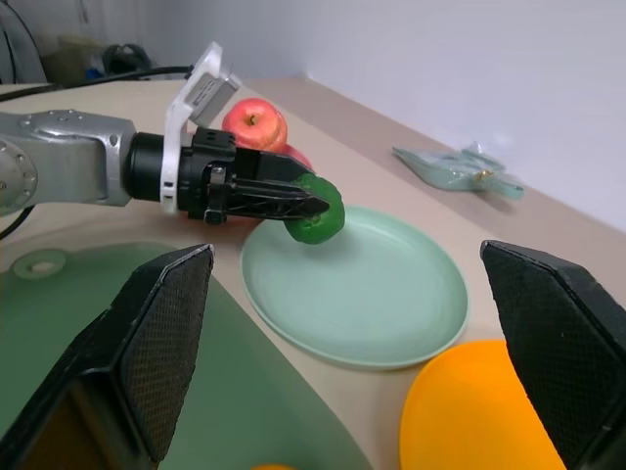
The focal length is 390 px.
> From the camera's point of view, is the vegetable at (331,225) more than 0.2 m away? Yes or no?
yes
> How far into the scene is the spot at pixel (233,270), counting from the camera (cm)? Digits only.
32.9
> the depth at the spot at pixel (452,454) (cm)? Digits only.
22.8
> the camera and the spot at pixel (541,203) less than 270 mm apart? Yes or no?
no
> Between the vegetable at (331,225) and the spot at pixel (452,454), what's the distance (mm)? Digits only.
177
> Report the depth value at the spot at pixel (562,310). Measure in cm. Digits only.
6.9
